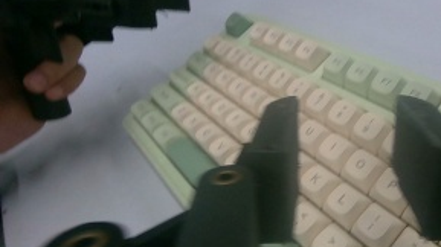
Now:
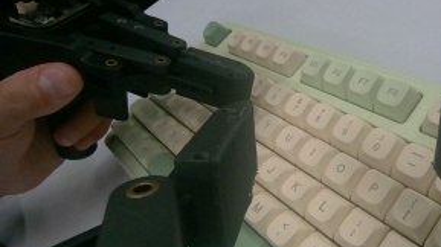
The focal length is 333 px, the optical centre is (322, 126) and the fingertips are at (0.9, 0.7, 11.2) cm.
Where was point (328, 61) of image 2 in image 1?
[352, 60]
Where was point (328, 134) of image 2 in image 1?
[349, 131]
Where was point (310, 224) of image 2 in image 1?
[327, 216]
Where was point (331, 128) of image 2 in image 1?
[352, 125]
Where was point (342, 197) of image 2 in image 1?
[360, 192]
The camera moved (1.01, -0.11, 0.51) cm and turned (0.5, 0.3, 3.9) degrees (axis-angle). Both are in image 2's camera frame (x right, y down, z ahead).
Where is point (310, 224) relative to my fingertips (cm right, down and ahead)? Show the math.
Same point in image 1: (327, 216)
Lens distortion: small
Without the rotation = (327, 216) rotated by (-0.5, -0.3, -3.9) degrees = (331, 219)
Shift in x = 331 - 310 = 21 px
Pixels from centre = 331 - 322 = 9 px
Depth = (focal length * move right - pixels from centre * move ahead) / shift = (333 * 1.01 - 9 * 0.51) / 21 = (336.33 - 4.59) / 21 = 331.74 / 21 = 15.8 cm
Right of the camera = (x - centre x) * depth / focal length = (310 - 322) * 15.8 / 333 = -0.6 cm
Down from the camera = (y - centre y) * depth / focal length = (224 - 126) * 15.8 / 333 = 4.6 cm
Offset = (right, down, depth) - fingertips = (-0.6, 4.6, 15.8) - (0.9, 0.7, 11.2) = (-1.5, 3.9, 4.6) cm
Between the fingers? no
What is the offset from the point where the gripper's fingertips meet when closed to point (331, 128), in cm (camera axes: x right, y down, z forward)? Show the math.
Same point in image 1: (352, 125)
Lens distortion: small
Without the rotation = (352, 125) rotated by (-0.5, -0.3, -3.9) degrees = (350, 126)
Shift in x = 350 - 331 = 19 px
Pixels from centre = 350 - 322 = 28 px
Depth = (focal length * move right - pixels from centre * move ahead) / shift = (333 * 1.01 - 28 * 0.51) / 19 = (336.33 - 14.28) / 19 = 322.05 / 19 = 16.9 cm
Right of the camera = (x - centre x) * depth / focal length = (331 - 322) * 16.9 / 333 = 0.5 cm
Down from the camera = (y - centre y) * depth / focal length = (128 - 126) * 16.9 / 333 = 0.1 cm
Offset = (right, down, depth) - fingertips = (0.5, 0.1, 16.9) - (0.9, 0.7, 11.2) = (-0.4, -0.6, 5.7) cm
Between the fingers? no
